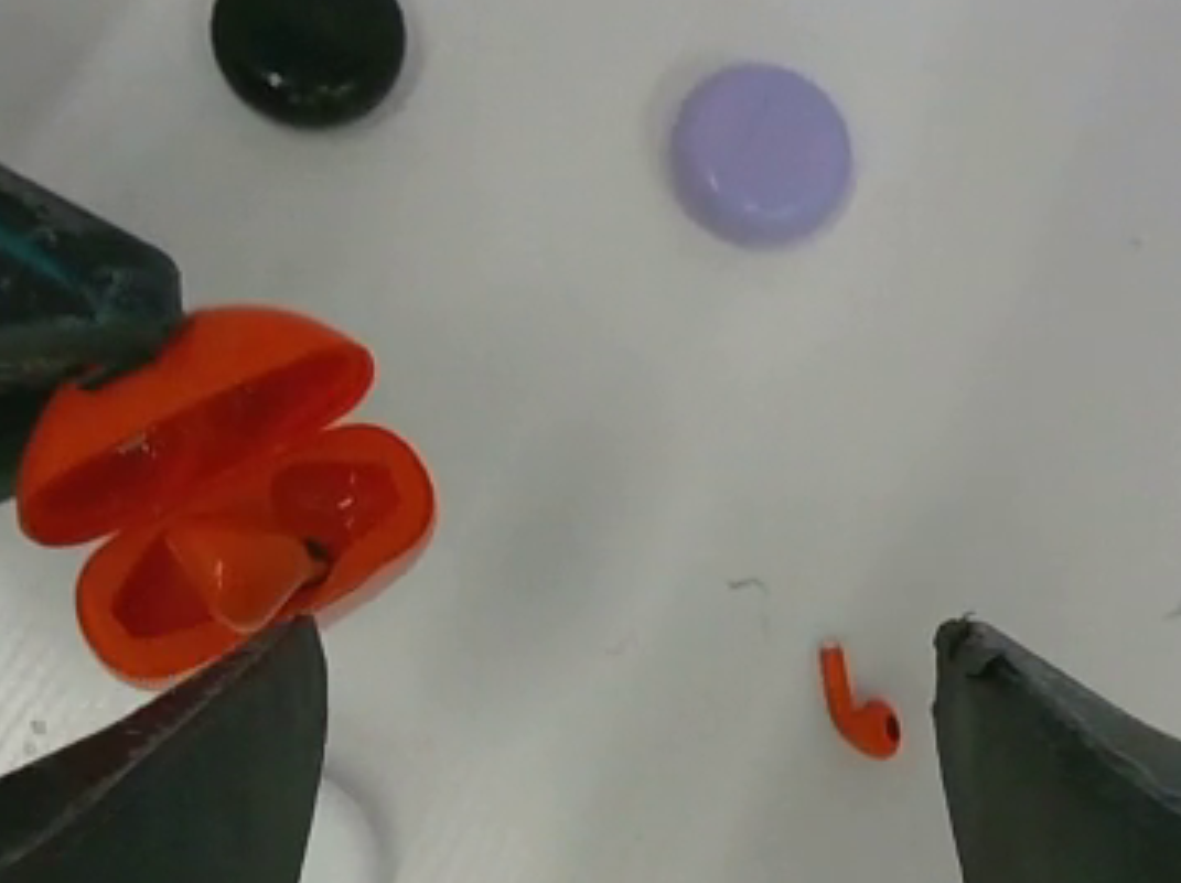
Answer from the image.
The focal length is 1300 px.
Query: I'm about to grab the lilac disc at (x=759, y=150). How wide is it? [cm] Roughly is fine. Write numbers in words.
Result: Five centimetres.
